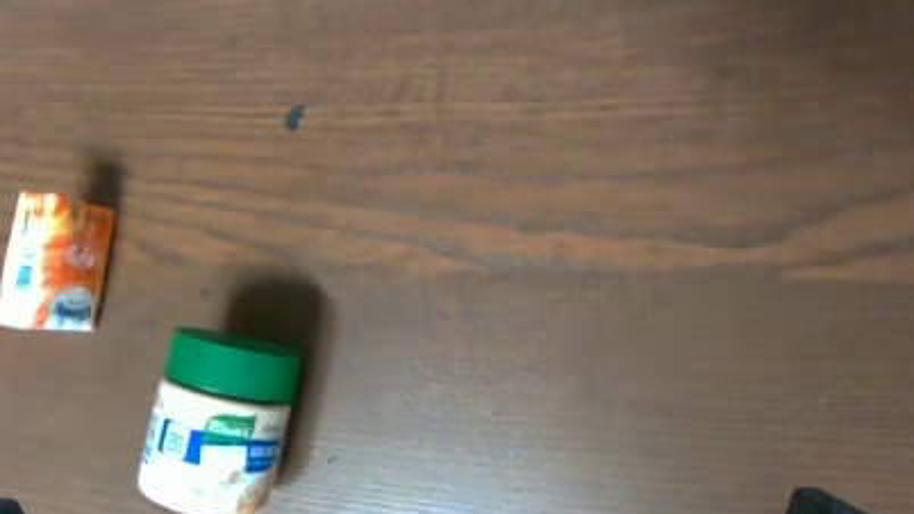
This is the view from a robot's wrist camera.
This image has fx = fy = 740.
For the packet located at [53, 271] to end up horizontally centred in the image, which way sideways does it need to move?
Answer: right
Is the packet thinner than 10 cm in width? Answer yes or no.
Answer: yes
Which way does the green-lidded jar have to go in the picture to reach the packet? Up or down?
Answer: up
which direction does the packet need to be dragged to reach the green-lidded jar, right or left?
Answer: right
